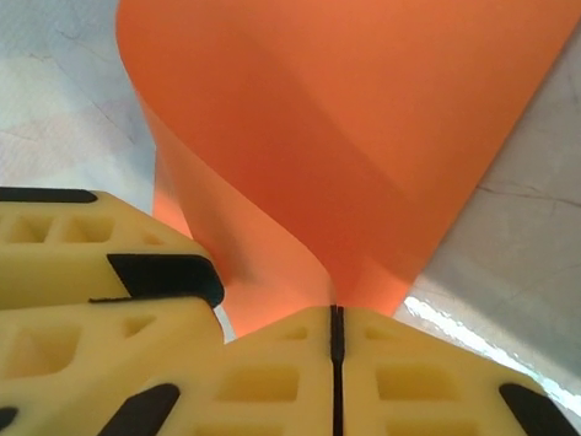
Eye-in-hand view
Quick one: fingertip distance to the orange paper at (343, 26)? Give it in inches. 2.3
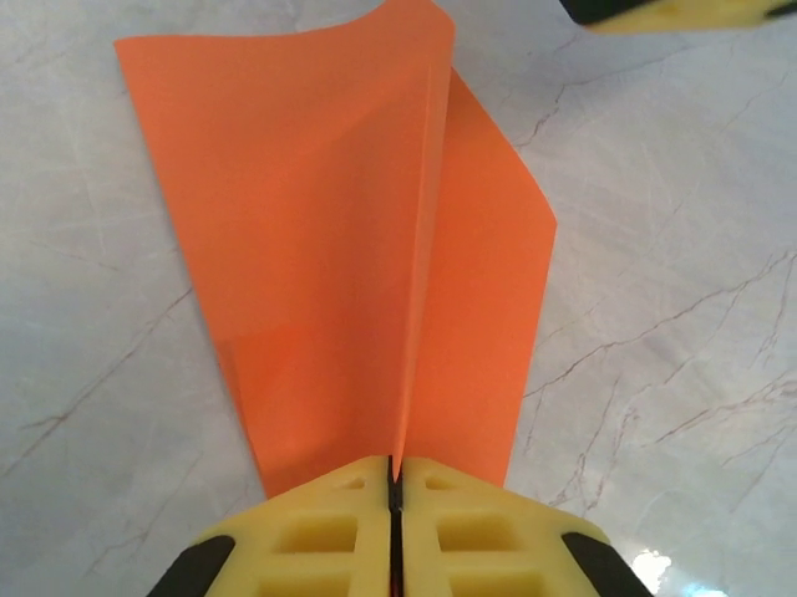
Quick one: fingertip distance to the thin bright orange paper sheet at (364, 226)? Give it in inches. 2.4
